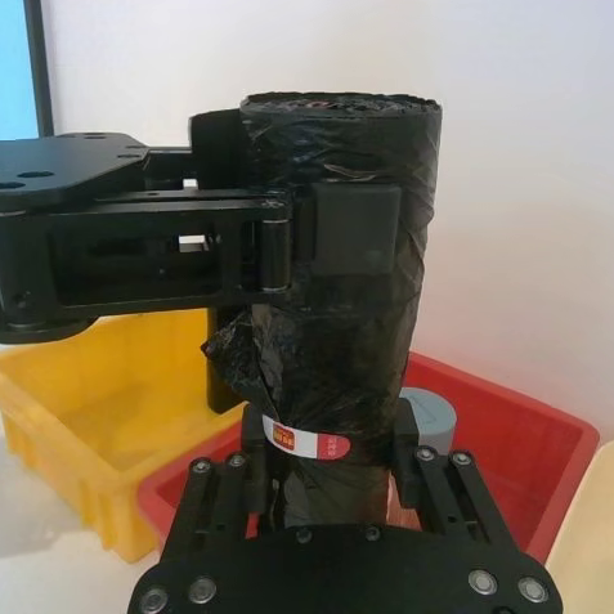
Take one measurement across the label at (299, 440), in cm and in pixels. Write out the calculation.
Real span ~ 2.5 cm
Endpoints: (264, 431), (348, 453)
Apparent span = sqrt((348 - 264)**2 + (453 - 431)**2) = 87 px
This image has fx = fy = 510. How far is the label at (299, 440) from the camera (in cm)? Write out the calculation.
Depth = focal length * real span / apparent span = 510 * 2.5 / 87 = 14.7 cm
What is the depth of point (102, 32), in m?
0.633
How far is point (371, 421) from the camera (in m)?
0.144
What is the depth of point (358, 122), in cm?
10.8
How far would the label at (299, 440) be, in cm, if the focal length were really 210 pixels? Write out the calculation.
Depth = focal length * real span / apparent span = 210 * 2.5 / 87 = 6.0 cm
